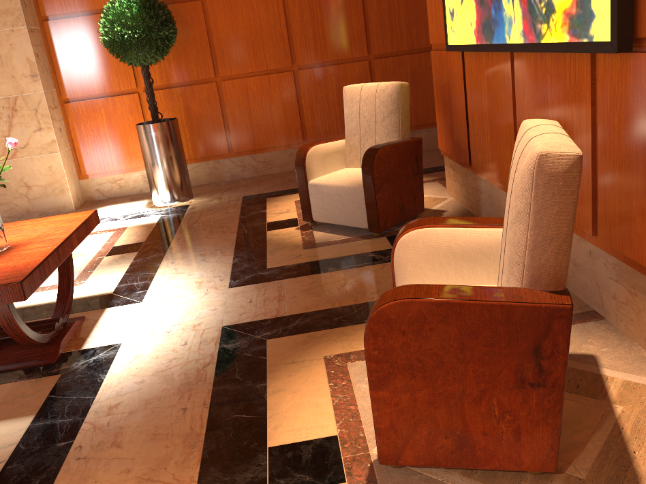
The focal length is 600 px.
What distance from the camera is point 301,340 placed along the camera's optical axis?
9.21ft

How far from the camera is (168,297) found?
139 inches

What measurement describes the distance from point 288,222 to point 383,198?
3.23 feet

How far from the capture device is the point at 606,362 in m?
2.30

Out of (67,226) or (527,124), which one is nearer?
(527,124)

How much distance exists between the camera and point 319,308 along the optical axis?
310cm

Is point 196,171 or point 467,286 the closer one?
point 467,286

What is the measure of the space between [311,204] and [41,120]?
3155 mm

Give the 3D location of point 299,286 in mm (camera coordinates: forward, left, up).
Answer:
(3424, 133, -249)

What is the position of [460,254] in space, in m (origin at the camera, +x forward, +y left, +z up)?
(2.22, -0.50, -0.04)

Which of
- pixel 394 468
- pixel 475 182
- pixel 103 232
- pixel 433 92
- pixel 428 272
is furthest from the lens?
pixel 433 92

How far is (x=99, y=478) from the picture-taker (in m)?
2.07

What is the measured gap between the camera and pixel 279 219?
479 centimetres

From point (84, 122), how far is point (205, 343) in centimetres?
414

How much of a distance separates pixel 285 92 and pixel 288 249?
8.98 feet

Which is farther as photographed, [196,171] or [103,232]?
[196,171]

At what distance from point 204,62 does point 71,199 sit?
1.93m

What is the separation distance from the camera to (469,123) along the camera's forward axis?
3871 millimetres

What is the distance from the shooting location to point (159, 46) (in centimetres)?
533

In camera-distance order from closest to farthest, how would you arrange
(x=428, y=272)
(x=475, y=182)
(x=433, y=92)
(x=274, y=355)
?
(x=428, y=272)
(x=274, y=355)
(x=475, y=182)
(x=433, y=92)

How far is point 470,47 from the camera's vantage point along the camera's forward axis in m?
3.41

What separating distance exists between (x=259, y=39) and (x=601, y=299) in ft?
15.0

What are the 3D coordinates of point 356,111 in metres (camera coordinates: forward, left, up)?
(4.37, -0.24, 0.95)
